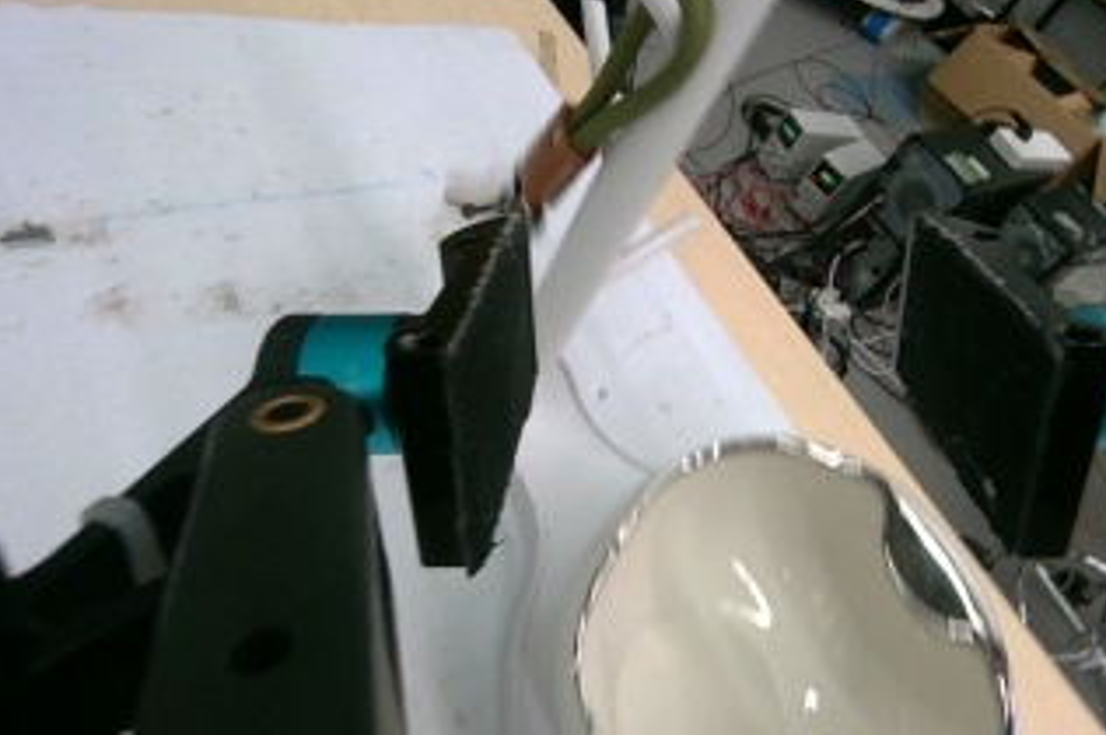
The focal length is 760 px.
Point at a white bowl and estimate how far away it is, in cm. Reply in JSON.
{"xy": [775, 607], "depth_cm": 27.4}
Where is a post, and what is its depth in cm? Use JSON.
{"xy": [659, 113], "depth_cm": 20.9}
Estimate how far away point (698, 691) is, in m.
0.26
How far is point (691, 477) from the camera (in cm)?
23.6
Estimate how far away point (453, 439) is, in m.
0.08
